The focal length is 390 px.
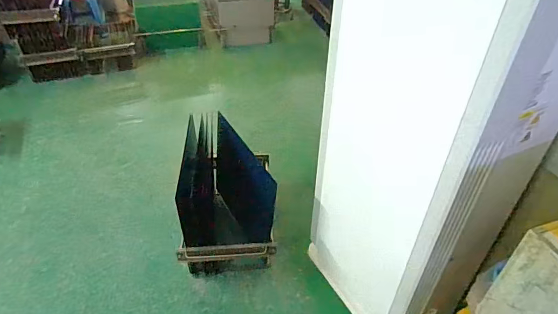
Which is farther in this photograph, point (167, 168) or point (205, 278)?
point (167, 168)

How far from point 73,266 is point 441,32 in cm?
179.7

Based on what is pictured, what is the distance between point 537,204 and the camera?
4.138 ft

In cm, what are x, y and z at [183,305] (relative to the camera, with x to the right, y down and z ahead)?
(-41.0, 64.0, 166.3)

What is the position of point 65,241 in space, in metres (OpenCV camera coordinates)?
(-1.064, 0.420, 1.921)

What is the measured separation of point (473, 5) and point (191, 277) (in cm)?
152.6

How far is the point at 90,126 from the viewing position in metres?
2.60

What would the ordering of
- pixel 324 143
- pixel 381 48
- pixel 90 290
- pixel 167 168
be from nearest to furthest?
pixel 381 48, pixel 324 143, pixel 90 290, pixel 167 168

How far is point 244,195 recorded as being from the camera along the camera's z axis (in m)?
1.72

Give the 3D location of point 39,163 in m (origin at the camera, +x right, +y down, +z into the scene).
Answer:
(-1.418, 0.037, 2.290)

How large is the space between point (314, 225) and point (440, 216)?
0.80 m

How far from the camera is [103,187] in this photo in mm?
2223

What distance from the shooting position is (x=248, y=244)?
68.86 inches

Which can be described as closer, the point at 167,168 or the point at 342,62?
the point at 342,62

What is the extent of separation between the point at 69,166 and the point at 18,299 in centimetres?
86.1

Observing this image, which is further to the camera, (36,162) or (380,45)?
(36,162)

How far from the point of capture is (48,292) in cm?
169.7

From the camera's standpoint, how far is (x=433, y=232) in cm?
108.7

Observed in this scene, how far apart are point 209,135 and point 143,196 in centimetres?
61.9

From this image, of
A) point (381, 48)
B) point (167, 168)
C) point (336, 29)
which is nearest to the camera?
point (381, 48)

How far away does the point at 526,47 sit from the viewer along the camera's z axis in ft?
2.40

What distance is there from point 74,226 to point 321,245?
50.81 inches

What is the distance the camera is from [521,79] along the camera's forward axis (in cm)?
79.1
